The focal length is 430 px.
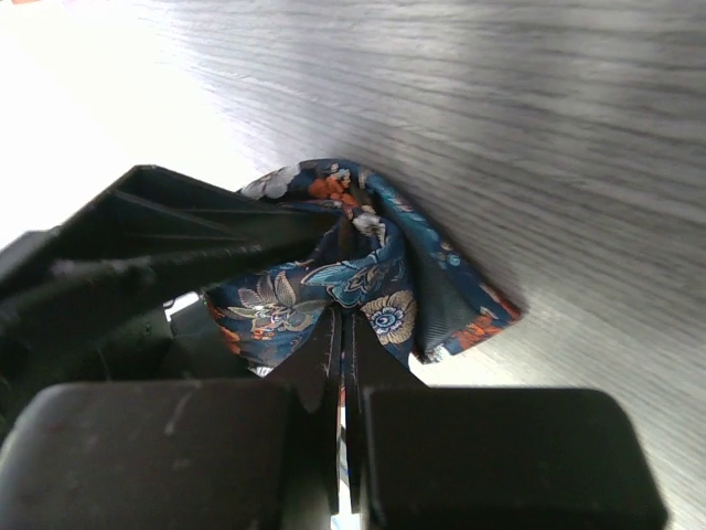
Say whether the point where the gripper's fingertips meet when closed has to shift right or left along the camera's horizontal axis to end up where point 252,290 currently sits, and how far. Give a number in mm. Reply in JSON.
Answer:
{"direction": "left", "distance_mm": 31}

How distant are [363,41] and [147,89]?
1.011ft

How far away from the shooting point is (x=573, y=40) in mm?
77

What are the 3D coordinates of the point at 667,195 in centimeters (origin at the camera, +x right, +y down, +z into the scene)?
(5.6, -1.2, 7.6)

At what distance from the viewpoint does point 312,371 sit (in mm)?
88

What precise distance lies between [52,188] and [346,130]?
726mm

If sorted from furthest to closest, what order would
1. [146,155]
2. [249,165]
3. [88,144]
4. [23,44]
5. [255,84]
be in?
1. [88,144]
2. [23,44]
3. [146,155]
4. [249,165]
5. [255,84]

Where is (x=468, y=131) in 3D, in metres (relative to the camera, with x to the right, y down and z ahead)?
(0.028, -0.033, 0.106)

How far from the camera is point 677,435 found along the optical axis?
0.099 m

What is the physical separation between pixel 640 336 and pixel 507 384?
0.184ft

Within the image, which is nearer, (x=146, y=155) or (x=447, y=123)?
(x=447, y=123)

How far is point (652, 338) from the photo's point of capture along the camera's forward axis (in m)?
0.092

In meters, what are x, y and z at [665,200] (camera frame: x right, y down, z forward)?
(0.056, -0.012, 0.077)

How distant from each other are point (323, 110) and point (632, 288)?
11.2cm

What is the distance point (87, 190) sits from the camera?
2.359 feet

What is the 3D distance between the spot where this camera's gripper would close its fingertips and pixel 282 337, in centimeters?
2.3

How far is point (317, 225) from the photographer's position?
15.1 cm

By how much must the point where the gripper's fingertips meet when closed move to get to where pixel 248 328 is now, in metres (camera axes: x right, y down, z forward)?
(-0.034, 0.005, 0.003)

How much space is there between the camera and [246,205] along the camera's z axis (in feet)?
0.519

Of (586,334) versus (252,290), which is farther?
(252,290)

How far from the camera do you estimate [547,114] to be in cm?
8.7

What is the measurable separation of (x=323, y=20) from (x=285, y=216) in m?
0.063

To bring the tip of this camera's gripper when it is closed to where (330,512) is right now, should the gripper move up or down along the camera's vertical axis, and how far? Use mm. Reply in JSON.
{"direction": "down", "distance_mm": 27}

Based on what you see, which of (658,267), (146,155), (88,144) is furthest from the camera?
(88,144)

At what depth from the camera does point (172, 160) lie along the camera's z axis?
415mm

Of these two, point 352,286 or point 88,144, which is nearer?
point 352,286
